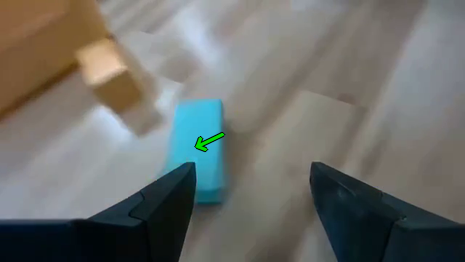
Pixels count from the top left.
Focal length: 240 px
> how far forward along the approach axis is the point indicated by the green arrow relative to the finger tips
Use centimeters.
2.1
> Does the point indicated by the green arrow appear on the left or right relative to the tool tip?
left
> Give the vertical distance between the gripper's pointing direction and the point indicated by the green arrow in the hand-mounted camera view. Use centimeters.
0.5 up
